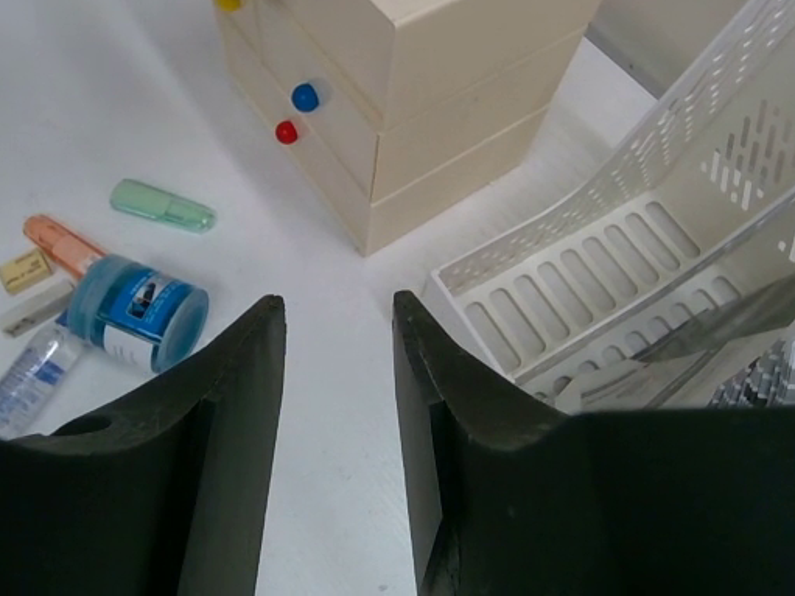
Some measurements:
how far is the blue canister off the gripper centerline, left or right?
left 13.2 centimetres
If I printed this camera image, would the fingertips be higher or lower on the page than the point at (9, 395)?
higher
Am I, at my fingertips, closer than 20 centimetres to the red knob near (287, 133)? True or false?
false
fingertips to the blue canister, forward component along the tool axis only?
around 12.8 centimetres
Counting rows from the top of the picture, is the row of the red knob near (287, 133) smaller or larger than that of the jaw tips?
smaller
